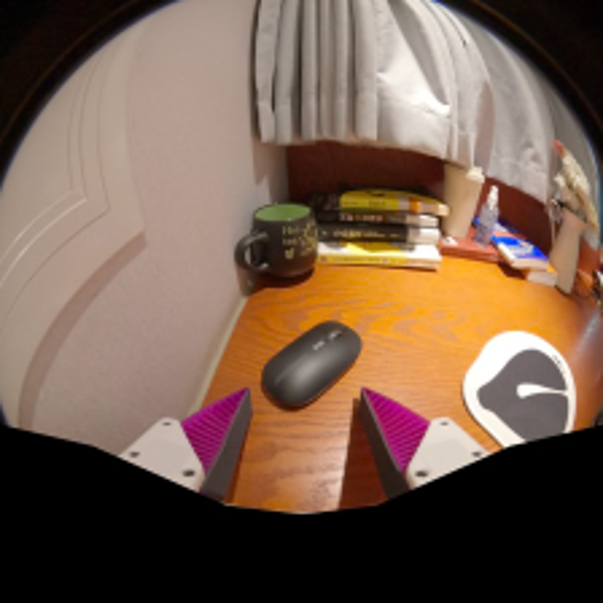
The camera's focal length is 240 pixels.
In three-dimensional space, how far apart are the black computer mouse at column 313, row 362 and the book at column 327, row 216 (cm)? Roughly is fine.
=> 27 cm
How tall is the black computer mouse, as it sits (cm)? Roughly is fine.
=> 3 cm
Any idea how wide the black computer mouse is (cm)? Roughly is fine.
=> 5 cm
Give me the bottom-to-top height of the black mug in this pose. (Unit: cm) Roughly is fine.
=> 10 cm
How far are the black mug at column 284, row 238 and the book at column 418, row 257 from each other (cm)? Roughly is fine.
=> 22 cm
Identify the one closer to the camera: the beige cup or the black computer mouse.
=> the black computer mouse
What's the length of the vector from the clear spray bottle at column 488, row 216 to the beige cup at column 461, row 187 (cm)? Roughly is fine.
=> 9 cm
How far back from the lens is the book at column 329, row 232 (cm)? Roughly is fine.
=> 38 cm
